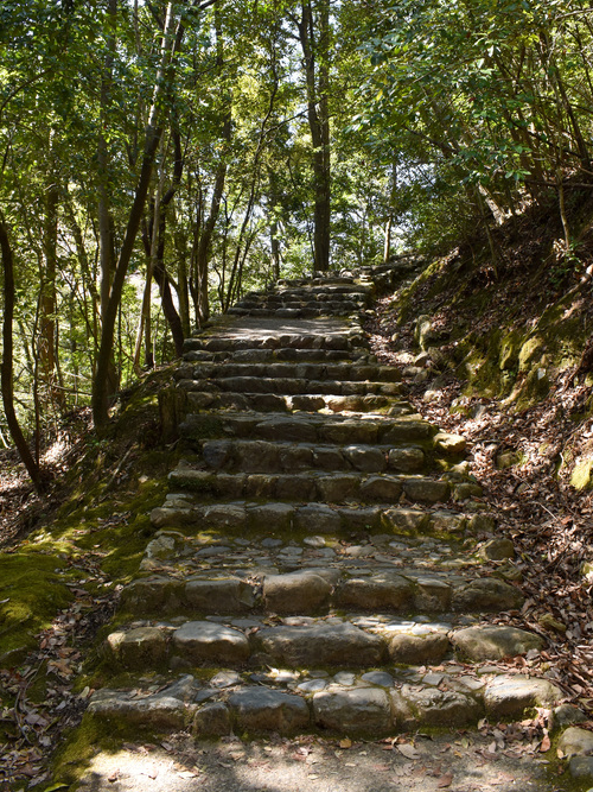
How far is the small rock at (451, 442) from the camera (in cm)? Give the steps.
Opposite edges: (433, 441), (465, 447)
Physical span ≈ 28.4 cm
Apparent span = √((465 - 433)² + (447 - 441)²) = 33 px
Focal length ≈ 620 px
Depth = focal length × physical span / apparent span = 620 × 28.4 / 33 = 533.6 cm
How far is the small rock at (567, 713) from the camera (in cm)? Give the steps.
Opposite edges: (552, 715), (586, 715)
Physical span ≈ 14.6 cm
Apparent span = 586 - 552 = 34 px
Depth = focal length × physical span / apparent span = 620 × 14.6 / 34 = 266.2 cm
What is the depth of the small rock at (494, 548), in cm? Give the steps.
Opposite edges: (477, 552), (514, 547)
Physical span ≈ 23.7 cm
Apparent span = √((514 - 477)² + (552 - 547)²) = 37 px
Depth = focal length × physical span / apparent span = 620 × 23.7 / 37 = 397.1 cm
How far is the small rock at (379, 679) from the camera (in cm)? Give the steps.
Opposite edges: (362, 674), (394, 682)
Physical span ≈ 16.4 cm
Apparent span = √((394 - 362)² + (682 - 674)²) = 33 px
Depth = focal length × physical span / apparent span = 620 × 16.4 / 33 = 308.1 cm
